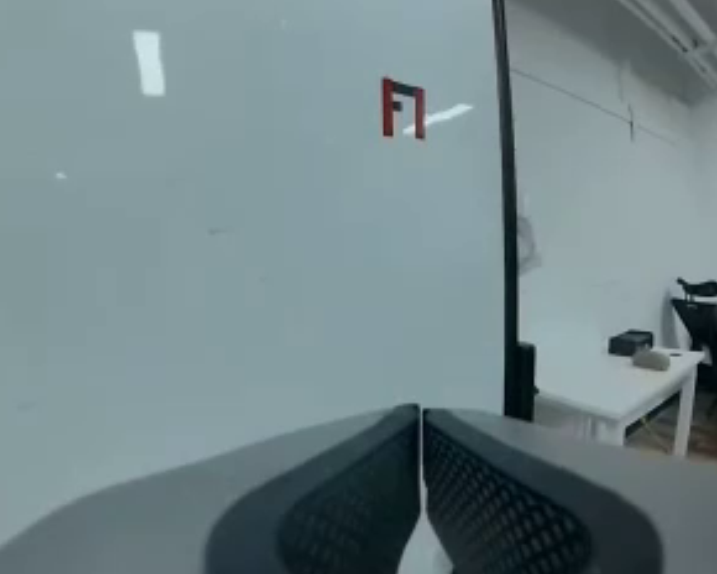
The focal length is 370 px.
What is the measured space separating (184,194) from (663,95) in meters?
3.553

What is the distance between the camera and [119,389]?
25.0cm

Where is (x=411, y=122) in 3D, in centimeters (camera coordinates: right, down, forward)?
(4.9, -15.6, 32.8)

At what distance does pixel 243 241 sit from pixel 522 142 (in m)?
1.660

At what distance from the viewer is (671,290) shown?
7.356 feet

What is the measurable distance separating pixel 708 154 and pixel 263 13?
155.92 inches

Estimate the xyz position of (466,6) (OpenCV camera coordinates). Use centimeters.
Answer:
(11.9, -32.3, 34.4)

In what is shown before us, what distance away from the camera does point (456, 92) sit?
0.346 m

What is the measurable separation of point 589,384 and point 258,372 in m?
1.382

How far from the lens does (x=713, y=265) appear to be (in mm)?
2484

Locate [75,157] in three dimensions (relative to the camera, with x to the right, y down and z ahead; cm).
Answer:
(-20.0, -8.3, 22.2)

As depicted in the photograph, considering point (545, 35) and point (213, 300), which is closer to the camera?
point (213, 300)

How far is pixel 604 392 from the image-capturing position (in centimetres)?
116.5

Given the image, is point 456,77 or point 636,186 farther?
point 636,186

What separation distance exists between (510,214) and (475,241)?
2.44 inches

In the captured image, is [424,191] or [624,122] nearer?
[424,191]

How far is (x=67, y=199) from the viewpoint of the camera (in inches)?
8.82

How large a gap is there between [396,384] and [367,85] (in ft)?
0.906

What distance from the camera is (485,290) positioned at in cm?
38.1

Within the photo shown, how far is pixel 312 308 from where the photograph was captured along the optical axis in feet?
0.999

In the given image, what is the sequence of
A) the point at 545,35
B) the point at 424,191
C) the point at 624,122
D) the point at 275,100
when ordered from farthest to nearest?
the point at 624,122, the point at 545,35, the point at 424,191, the point at 275,100

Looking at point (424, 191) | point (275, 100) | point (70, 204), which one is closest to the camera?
point (70, 204)

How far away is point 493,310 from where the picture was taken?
38.8cm
